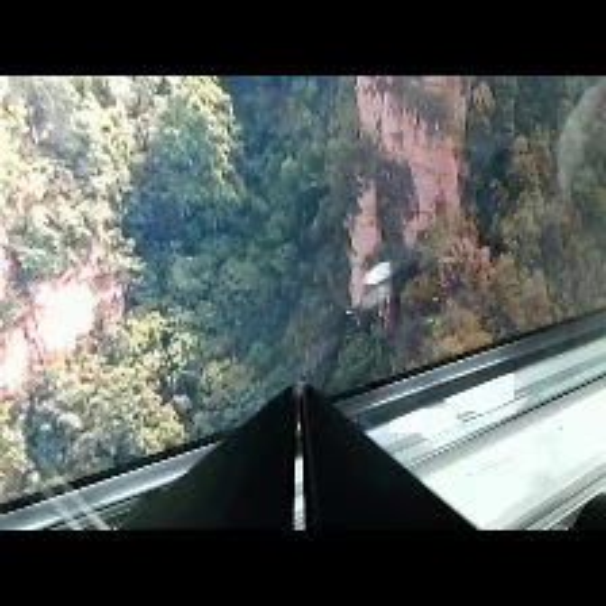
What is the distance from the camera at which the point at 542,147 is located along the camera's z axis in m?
0.456

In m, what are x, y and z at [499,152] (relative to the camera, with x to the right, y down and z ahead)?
(0.142, -0.106, 0.427)

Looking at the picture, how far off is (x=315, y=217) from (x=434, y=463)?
0.199 metres

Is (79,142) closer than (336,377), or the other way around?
(79,142)

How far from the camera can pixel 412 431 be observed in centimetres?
41.8

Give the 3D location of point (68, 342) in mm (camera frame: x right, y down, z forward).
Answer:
(-88, 12, 268)

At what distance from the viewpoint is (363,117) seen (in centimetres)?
34.9

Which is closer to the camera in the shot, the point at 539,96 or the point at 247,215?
the point at 247,215

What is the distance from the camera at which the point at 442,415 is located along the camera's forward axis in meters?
0.435

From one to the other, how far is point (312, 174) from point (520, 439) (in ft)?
0.946

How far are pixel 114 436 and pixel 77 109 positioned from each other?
5.48 inches

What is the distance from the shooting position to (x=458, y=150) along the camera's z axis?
1.317ft

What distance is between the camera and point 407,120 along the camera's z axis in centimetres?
37.0

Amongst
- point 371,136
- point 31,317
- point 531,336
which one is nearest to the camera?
point 31,317

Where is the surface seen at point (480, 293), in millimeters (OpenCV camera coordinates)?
(133, -13, 439)

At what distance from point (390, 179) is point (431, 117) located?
4.9 cm

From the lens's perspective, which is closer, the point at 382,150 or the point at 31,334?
the point at 31,334

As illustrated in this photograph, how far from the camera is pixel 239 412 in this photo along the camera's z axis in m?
0.326

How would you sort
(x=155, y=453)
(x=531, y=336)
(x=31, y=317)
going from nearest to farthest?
(x=155, y=453) → (x=31, y=317) → (x=531, y=336)

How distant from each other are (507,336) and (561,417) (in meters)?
0.114

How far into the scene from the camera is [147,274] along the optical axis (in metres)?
0.284

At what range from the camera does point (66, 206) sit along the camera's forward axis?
0.259 meters

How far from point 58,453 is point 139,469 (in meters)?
0.174
